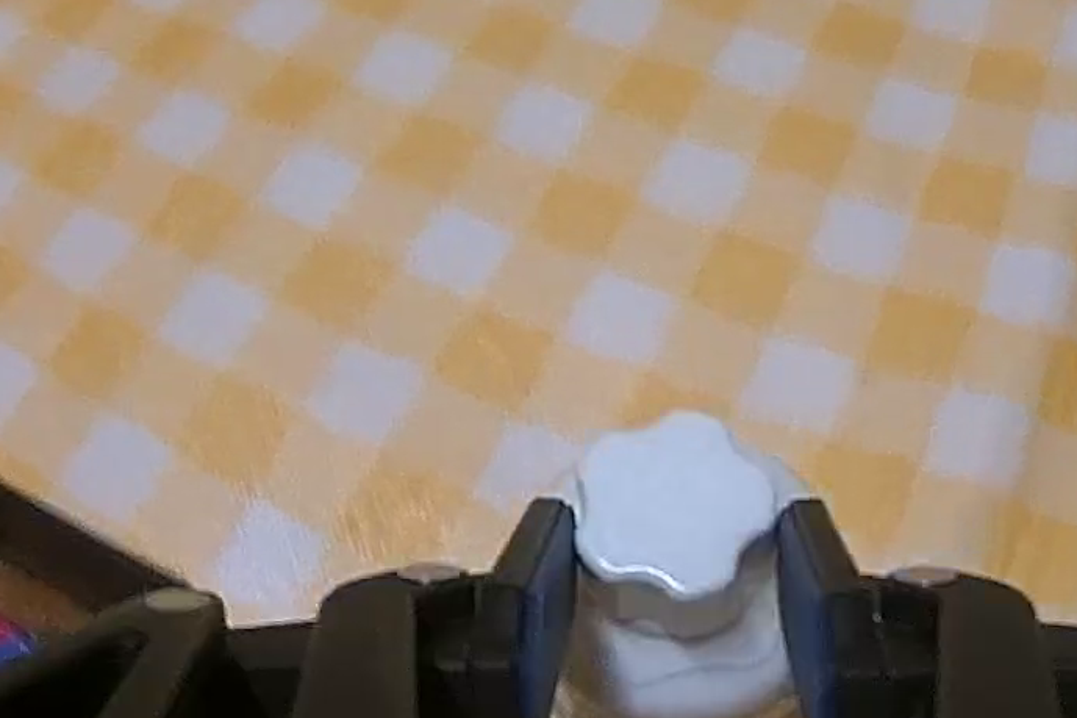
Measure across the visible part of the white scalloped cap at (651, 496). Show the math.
True size: about 2.3 cm
Edges: (578, 476), (768, 528)
Size in the image = sqrt((768 - 578)^2 + (528 - 476)^2) = 197 px
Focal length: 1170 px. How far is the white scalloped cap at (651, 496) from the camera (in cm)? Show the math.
Distance = focal length * true size / size in the image = 1170 * 2.3 / 197 = 13.7 cm
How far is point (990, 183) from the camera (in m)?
0.264
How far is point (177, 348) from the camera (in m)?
0.234
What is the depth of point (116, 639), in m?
0.080
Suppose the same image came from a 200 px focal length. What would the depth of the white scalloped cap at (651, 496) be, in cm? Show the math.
Distance = focal length * true size / size in the image = 200 * 2.3 / 197 = 2.3 cm
